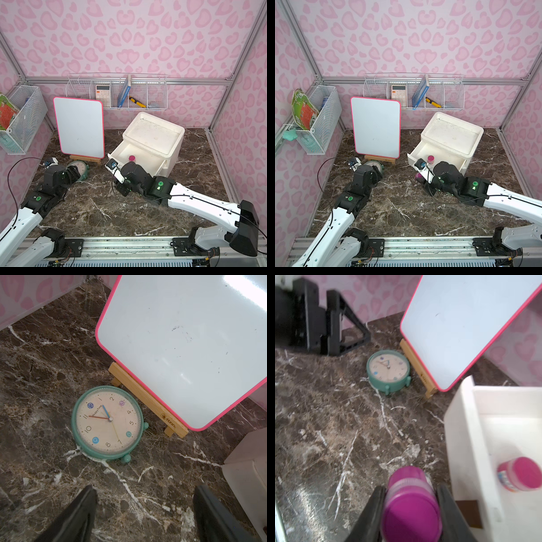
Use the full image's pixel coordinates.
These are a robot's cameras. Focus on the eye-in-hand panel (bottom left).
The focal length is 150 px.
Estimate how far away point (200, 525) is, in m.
0.089
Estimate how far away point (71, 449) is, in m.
0.248
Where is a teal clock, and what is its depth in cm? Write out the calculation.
Pixel: (107, 422)
Opposite edges: (89, 455), (124, 391)
Apparent size = √((124 - 89)² + (455 - 391)²) = 73 px
True size ≈ 12.1 cm
Distance = focal length × true size / apparent size = 150 × 12.1 / 73 = 24.9 cm
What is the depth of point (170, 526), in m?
0.263
